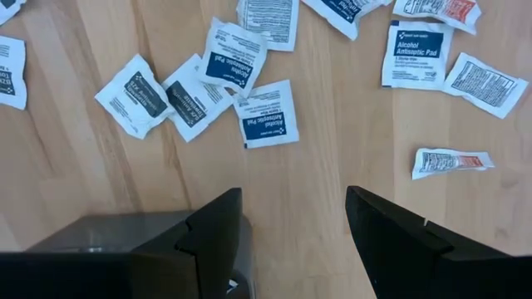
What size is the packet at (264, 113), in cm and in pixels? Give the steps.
Real span ~ 4.9 cm
Edges: (260, 86), (270, 145)
Span in pixels = sqrt((270 - 260)**2 + (145 - 86)**2) = 60 px
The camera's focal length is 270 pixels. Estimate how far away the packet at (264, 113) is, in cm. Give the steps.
Depth = focal length * real span / span in pixels = 270 * 4.9 / 60 = 22.1 cm
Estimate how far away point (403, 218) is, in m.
0.07
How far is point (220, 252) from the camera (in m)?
0.07
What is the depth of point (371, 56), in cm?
20.6
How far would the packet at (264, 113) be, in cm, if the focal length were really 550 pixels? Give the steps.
Depth = focal length * real span / span in pixels = 550 * 4.9 / 60 = 44.9 cm
